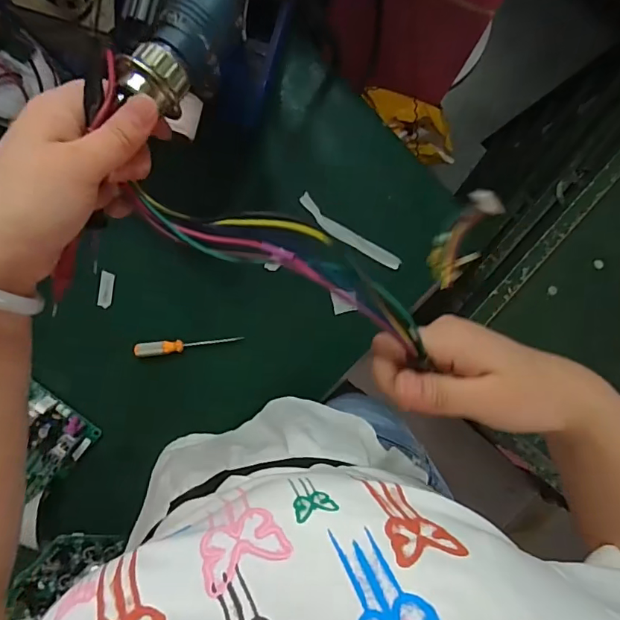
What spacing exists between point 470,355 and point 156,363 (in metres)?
0.408

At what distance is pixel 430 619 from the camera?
0.640 feet

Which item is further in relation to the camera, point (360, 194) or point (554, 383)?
point (360, 194)

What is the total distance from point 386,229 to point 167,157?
10.90 inches

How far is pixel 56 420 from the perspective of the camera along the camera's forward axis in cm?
54.8

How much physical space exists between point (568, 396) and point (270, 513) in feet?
0.587

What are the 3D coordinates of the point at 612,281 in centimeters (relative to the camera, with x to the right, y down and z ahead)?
(33.8, -3.2, 52.8)

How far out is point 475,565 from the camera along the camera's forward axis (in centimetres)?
21.9

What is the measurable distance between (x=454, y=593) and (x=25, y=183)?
26.5 cm

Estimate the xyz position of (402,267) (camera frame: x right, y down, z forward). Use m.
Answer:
(0.110, -0.050, 0.559)

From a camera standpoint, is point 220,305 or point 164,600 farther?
point 220,305

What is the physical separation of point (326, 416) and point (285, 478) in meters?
0.209

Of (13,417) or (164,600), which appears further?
(13,417)

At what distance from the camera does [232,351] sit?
565 millimetres

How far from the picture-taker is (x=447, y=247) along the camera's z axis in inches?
19.09

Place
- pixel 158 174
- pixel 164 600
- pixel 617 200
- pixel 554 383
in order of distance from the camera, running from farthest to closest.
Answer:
pixel 158 174, pixel 617 200, pixel 554 383, pixel 164 600

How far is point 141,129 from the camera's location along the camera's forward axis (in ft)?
0.843

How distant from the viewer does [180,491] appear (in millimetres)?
416

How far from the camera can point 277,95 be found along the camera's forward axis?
0.532 metres

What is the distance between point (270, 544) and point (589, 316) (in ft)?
1.533

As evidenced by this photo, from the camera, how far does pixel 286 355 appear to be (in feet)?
1.865

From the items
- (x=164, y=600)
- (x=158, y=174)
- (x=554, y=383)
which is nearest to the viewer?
(x=164, y=600)

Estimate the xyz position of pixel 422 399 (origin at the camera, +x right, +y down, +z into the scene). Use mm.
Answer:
(61, 49, 255)
